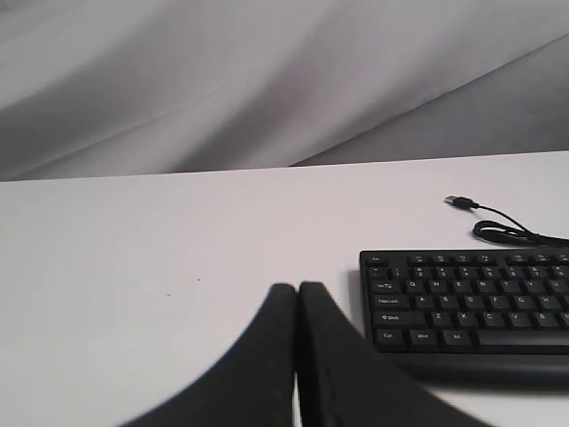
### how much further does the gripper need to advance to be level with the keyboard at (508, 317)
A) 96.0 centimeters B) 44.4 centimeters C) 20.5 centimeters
C) 20.5 centimeters

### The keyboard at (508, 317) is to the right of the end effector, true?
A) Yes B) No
A) Yes

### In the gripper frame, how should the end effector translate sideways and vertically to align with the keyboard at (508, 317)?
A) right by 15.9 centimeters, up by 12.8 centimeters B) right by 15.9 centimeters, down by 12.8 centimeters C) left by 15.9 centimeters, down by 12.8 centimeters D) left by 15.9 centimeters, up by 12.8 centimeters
B) right by 15.9 centimeters, down by 12.8 centimeters

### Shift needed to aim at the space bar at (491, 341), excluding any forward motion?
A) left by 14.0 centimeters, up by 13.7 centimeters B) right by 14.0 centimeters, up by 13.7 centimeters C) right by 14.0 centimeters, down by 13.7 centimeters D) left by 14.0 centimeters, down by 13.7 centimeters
C) right by 14.0 centimeters, down by 13.7 centimeters

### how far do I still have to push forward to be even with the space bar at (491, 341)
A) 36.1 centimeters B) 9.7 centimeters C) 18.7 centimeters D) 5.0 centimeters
C) 18.7 centimeters

